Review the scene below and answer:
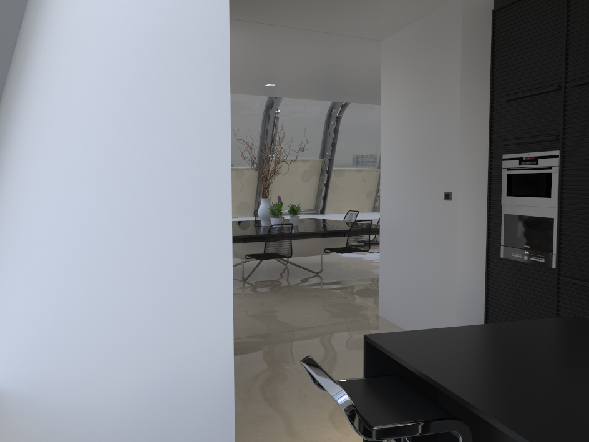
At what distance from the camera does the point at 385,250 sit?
229 inches

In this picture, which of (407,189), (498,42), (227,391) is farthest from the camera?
(407,189)

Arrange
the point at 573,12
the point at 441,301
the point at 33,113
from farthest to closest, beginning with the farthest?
the point at 441,301, the point at 573,12, the point at 33,113

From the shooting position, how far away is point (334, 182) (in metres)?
12.2

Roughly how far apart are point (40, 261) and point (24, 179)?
339 millimetres

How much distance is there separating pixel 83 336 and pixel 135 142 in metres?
0.84

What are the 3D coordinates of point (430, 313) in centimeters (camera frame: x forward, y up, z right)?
(494, -83, 121)

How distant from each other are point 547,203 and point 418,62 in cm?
186

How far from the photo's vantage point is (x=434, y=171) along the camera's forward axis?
190 inches

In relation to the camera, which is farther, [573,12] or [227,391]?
[573,12]

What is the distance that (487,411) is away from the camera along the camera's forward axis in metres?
1.44

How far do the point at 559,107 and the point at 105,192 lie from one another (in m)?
3.07

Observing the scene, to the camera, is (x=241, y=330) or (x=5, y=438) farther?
(x=241, y=330)

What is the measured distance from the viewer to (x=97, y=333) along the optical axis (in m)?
2.32

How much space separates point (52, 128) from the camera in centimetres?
222

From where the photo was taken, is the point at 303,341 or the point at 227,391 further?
the point at 303,341

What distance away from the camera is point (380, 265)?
234 inches

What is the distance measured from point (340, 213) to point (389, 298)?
658cm

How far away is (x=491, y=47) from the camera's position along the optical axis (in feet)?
14.7

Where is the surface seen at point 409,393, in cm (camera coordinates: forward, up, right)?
(186, -58, 39)

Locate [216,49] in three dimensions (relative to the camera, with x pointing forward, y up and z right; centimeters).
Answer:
(238, 74, -33)

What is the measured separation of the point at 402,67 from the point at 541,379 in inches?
165

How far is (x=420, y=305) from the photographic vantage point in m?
5.11
